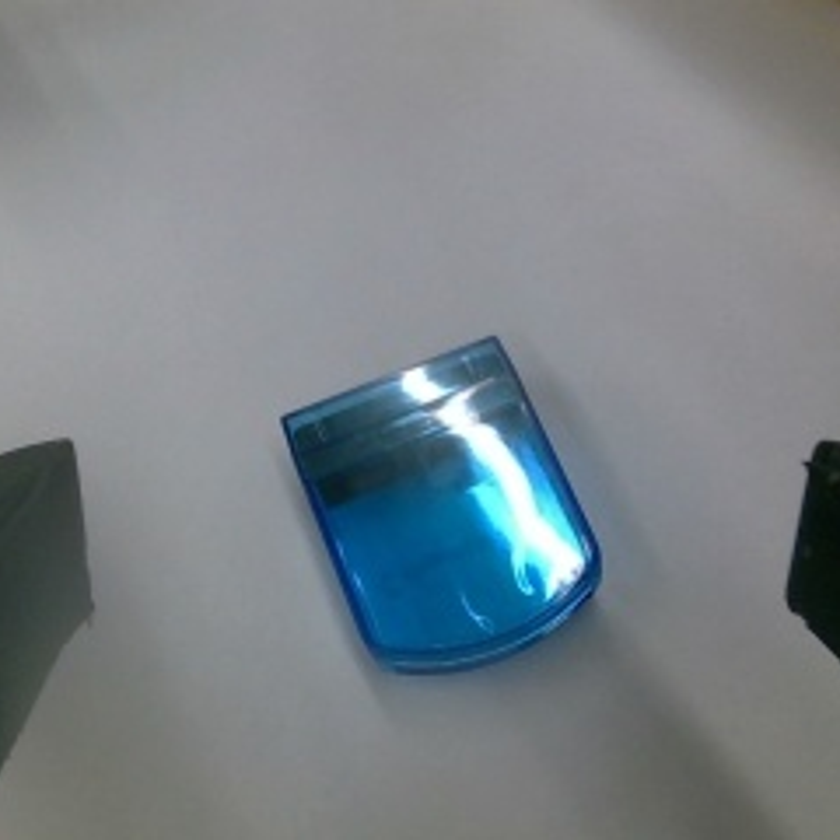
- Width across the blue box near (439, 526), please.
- ~48 millimetres
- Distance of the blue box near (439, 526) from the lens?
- ~147 millimetres
